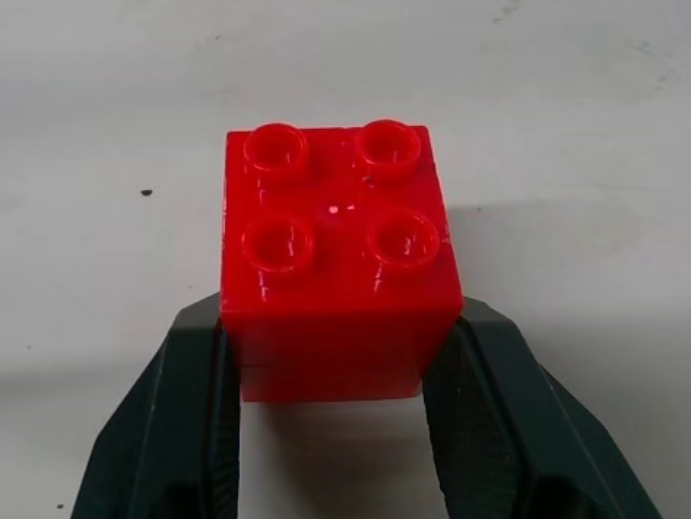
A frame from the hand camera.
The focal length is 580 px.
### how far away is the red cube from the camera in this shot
around 74 mm

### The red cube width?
around 30 mm

